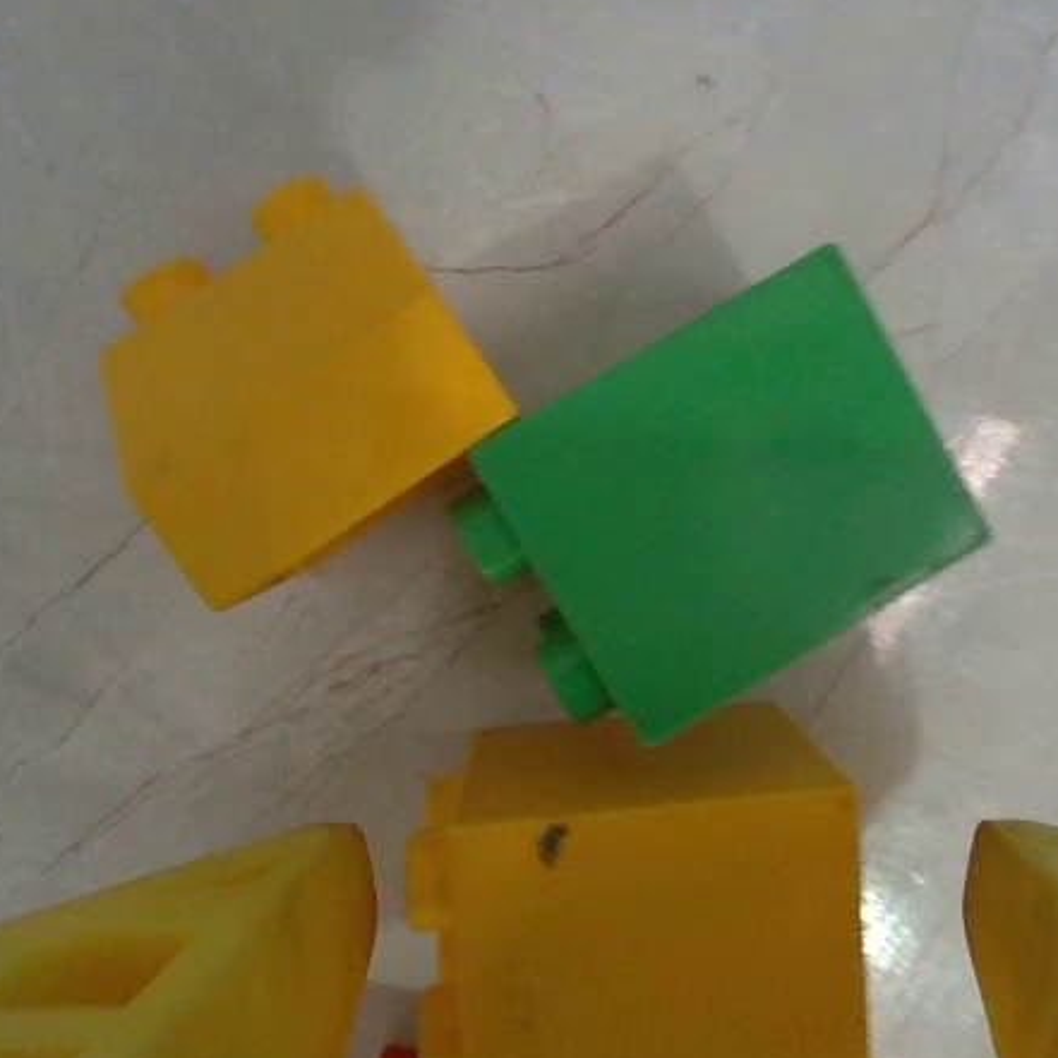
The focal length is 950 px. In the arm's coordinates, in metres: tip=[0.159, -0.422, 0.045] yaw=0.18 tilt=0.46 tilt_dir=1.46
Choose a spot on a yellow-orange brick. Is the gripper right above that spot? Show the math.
Yellow-orange brick: pixel (636, 922)
Where the gripper would land: (668, 875)
Error right in the picture ≈ -0.004 m
Error up in the picture ≈ -0.002 m
Picture right, in the arm's axes = (cos(yaw), sin(yaw)) = (cos(0.18), sin(0.18)) = (0.984, 0.179)
Picture up, in the arm's axes = (-sin(yaw), cos(yaw)) = (-0.179, 0.984)
Move = error right * picture right + error up * picture up = -0.004 * (0.984, 0.179) + (-0.002) * (-0.179, 0.984) = (-0.004, -0.003) m
Goal = tip + move = (0.159, -0.422) + (-0.004, -0.003) = (0.155, -0.425) m
Length of the move = sqrt((-0.004)^2 + (-0.003)^2) = 0.005 m
Lined up (within 0.02 m)? 0.005 < 0.02, so yes
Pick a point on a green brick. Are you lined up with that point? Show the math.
Green brick: pixel (725, 495)
Where the gripper would land: (668, 875)
Error right in the picture ≈ 0.004 m
Error up in the picture ≈ 0.037 m
Picture right, in the arm's axes = (cos(yaw), sin(yaw)) = (cos(0.18), sin(0.18)) = (0.984, 0.179)
Picture up, in the arm's axes = (-sin(yaw), cos(yaw)) = (-0.179, 0.984)
Move = error right * picture right + error up * picture up = 0.004 * (0.984, 0.179) + 0.037 * (-0.179, 0.984) = (-0.003, 0.037) m
Goal = tip + move = (0.159, -0.422) + (-0.003, 0.037) = (0.156, -0.385) m
Length of the move = sqrt((-0.003)^2 + 0.037^2) = 0.037 m
Lined up (within 0.02 m)? 0.037 >= 0.02, so no
